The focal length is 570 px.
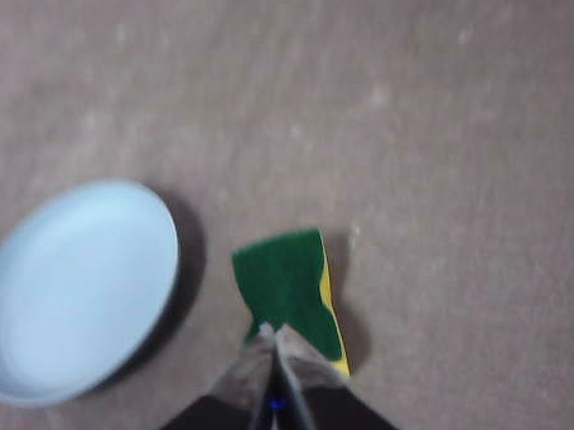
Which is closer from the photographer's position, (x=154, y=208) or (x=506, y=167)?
(x=506, y=167)

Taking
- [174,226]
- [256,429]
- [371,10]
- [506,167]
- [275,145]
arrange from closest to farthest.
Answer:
[256,429], [506,167], [174,226], [275,145], [371,10]

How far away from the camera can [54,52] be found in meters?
0.72

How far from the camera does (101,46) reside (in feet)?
2.24

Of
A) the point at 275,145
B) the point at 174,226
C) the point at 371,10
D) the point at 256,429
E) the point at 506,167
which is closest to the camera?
the point at 256,429

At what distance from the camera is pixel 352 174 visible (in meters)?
0.45

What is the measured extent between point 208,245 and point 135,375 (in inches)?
4.52

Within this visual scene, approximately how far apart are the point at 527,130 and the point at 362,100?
13.5 cm

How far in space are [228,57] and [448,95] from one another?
23.5cm

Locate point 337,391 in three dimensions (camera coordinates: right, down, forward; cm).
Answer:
(0.9, 3.1, 9.8)

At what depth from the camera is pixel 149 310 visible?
1.433 ft

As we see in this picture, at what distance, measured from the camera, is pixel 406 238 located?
39.9 centimetres

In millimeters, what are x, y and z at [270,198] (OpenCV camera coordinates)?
(-13, -13, 464)

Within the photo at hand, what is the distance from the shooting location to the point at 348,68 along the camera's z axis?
510 mm

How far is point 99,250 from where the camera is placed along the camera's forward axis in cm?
49.5

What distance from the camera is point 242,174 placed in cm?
48.9

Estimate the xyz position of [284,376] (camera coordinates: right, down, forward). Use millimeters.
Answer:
(0, 31, 108)

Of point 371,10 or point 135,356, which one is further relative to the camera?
point 371,10

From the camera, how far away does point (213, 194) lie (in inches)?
19.24

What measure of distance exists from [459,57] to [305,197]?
17.0 cm

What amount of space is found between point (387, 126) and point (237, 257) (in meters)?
0.16

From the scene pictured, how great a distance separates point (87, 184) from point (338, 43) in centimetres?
27.6

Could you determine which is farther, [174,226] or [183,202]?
[183,202]
